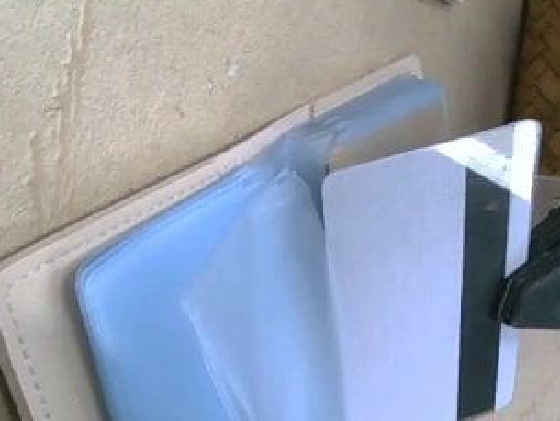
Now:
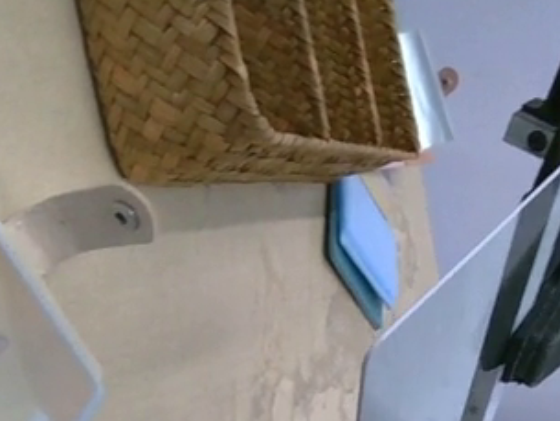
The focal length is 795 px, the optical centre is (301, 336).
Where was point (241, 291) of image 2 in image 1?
hidden
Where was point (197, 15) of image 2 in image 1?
out of view
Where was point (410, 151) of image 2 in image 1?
out of view
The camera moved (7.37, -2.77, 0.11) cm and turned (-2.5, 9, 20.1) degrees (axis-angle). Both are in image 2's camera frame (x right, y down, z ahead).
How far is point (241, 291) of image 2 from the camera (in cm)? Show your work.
Match in image 1: hidden, so can't triangulate
Depth by eye ≈ 39.6 cm
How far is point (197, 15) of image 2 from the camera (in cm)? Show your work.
Match in image 1: out of view, so can't triangulate
Depth by eye ≈ 28.2 cm
